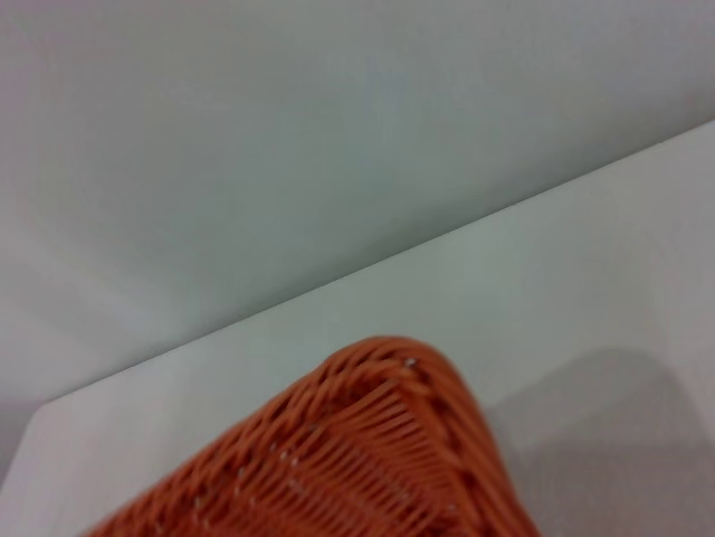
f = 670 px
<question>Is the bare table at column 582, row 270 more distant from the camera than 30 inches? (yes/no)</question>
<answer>no</answer>
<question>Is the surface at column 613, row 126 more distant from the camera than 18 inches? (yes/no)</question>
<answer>no</answer>
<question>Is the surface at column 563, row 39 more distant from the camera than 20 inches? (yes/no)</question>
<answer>no</answer>
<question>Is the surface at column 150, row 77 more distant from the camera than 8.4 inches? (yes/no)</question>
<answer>yes</answer>
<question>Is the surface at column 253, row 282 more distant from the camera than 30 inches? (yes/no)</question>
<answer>no</answer>
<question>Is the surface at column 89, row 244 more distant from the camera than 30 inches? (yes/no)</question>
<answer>no</answer>
